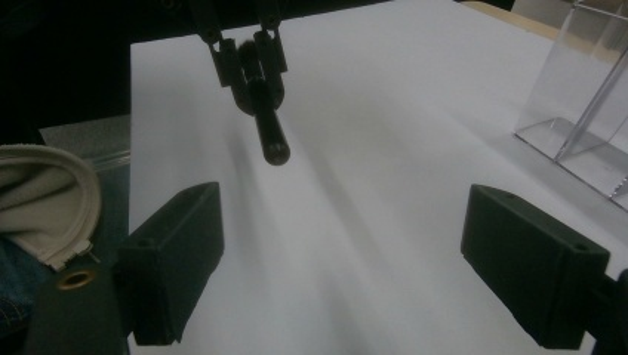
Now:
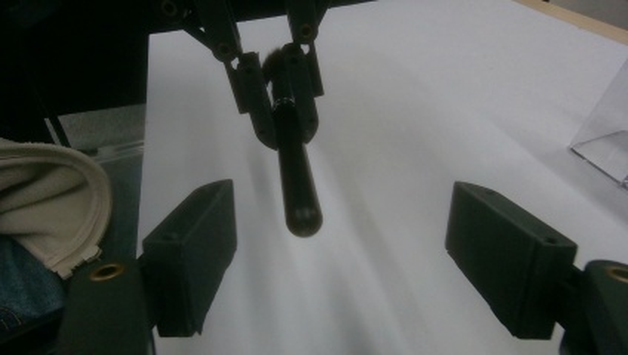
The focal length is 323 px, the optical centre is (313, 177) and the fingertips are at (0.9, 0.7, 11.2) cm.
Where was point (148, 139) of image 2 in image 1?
[135, 140]
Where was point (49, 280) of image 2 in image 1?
[43, 273]
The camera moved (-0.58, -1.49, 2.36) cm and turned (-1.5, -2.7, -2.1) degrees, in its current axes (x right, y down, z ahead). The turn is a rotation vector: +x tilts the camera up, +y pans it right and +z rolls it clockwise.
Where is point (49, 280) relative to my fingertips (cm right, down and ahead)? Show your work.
Same point in image 1: (43, 273)
Lens distortion: small
With the camera's turn undone = (43, 273) rotated by (1.5, 2.7, 2.1) degrees = (67, 251)
Parallax in y = 251 - 280 = -29 px
Pixels from centre = 251 - 177 = 74 px
Depth = (focal length * move down - pixels from centre * move ahead) / parallax = (323 * (-1.49) - 74 * 2.36) / (-29) = (-481.27 - 174.64) / (-29) = -655.91 / (-29) = 22.6 cm
Right of the camera ≈ -18.7 cm
Down from the camera ≈ 7.3 cm
Offset = (right, down, depth) - fingertips = (-18.7, 7.3, 22.6) - (0.9, 0.7, 11.2) = (-19.6, 6.6, 11.4) cm
Between the fingers? no
